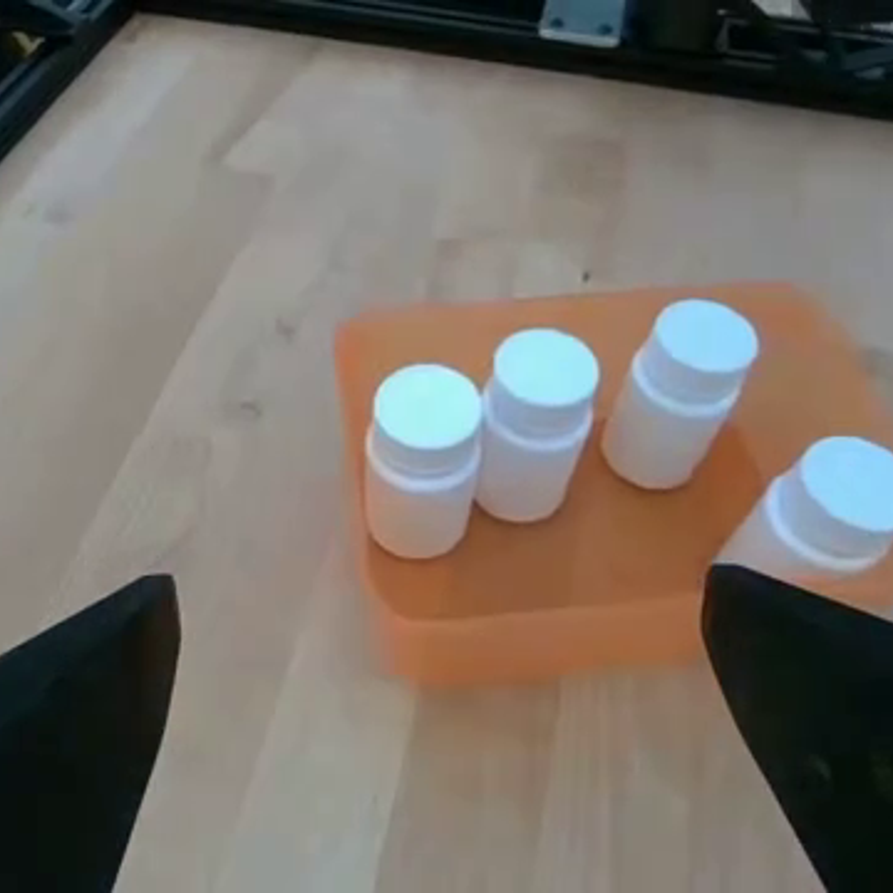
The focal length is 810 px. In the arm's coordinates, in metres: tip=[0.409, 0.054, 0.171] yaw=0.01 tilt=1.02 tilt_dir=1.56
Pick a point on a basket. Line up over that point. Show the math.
Basket: pixel (556, 631)
Where the gripper would land: (379, 867)
Offset right in the picture: about 0.056 m
Offset up in the picture: about 0.061 m
Picture right, in the arm's axes = (cos(yaw), sin(yaw)) = (cos(0.01), sin(0.01)) = (1.000, 0.010)
Picture up, in the arm's axes = (-sin(yaw), cos(yaw)) = (-0.010, 1.000)
Move = offset right * picture right + offset up * picture up = 0.056 * (1.000, 0.010) + 0.061 * (-0.010, 1.000) = (0.055, 0.062) m
Goal = tip + move = (0.409, 0.054) + (0.055, 0.062) = (0.464, 0.116) m
Distance to move = sqrt(0.055^2 + 0.062^2) = 0.083 m
Already lined up (within 0.02 m)? 0.083 >= 0.02, so no
